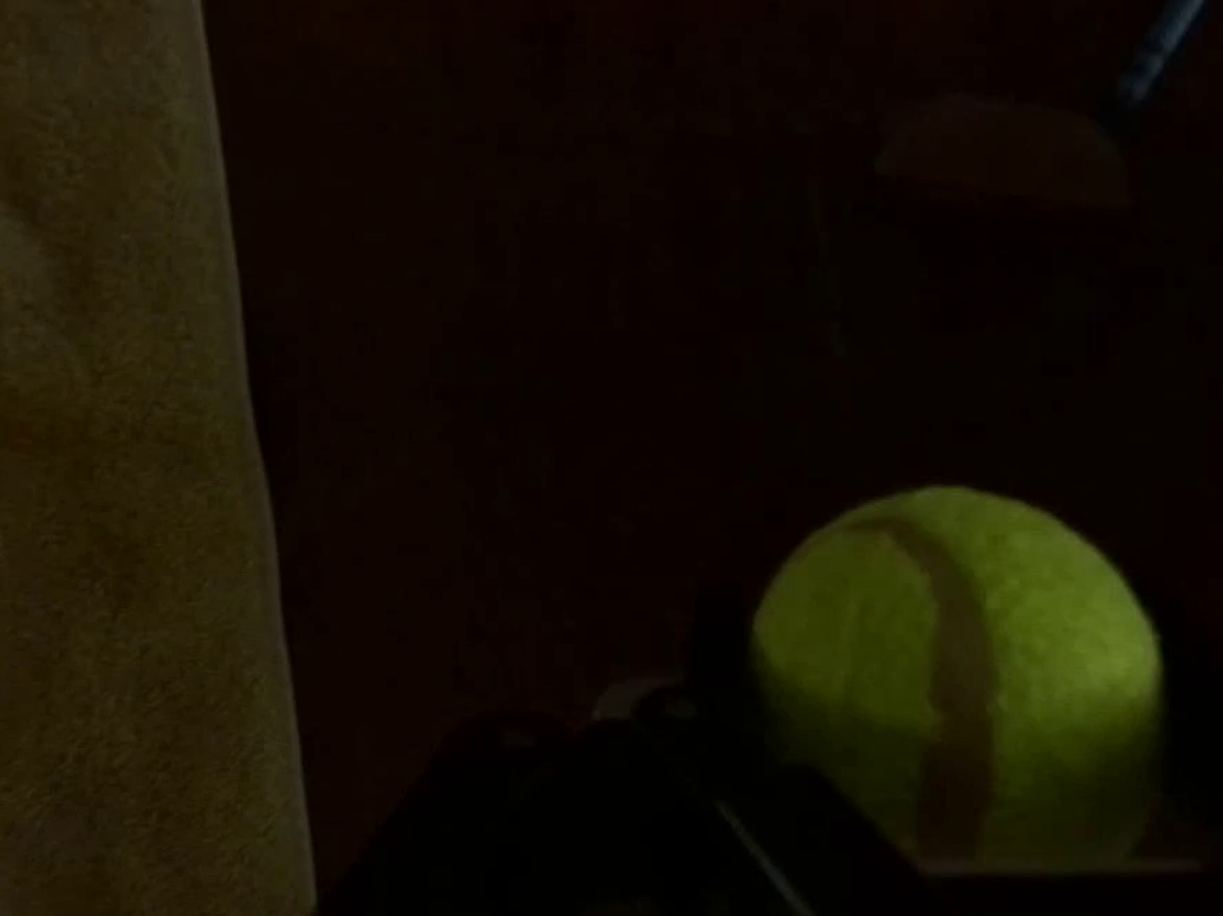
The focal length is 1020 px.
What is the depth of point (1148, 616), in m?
0.142
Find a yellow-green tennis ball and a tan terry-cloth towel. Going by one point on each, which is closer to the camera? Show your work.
Yellow-green tennis ball: at (954, 636), depth ≈ 12.7 cm
Tan terry-cloth towel: at (78, 737), depth ≈ 28.2 cm
Comparison: 12.7 < 28.2
Closer to the camera: yellow-green tennis ball
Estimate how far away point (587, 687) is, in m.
0.281
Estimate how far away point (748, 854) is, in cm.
9.0
